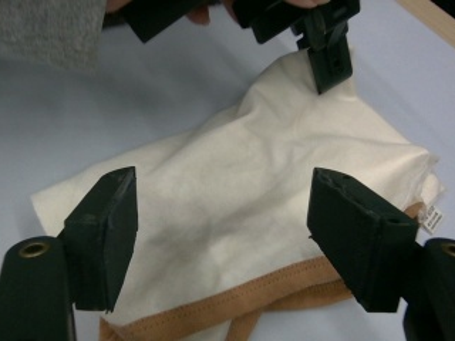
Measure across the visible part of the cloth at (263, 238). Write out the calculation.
True size ≈ 12.1 cm
Edge pixels: (201, 127), (301, 307)
Size in the image = sqrt((301 - 201)^2 + (307 - 127)^2) = 206 px
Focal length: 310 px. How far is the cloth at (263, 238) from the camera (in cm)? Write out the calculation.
Depth = focal length * true size / size in the image = 310 * 12.1 / 206 = 18.2 cm
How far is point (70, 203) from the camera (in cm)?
17.1
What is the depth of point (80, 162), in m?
0.186
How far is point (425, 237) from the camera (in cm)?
19.3
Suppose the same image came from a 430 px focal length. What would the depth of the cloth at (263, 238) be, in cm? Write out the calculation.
Depth = focal length * true size / size in the image = 430 * 12.1 / 206 = 25.3 cm
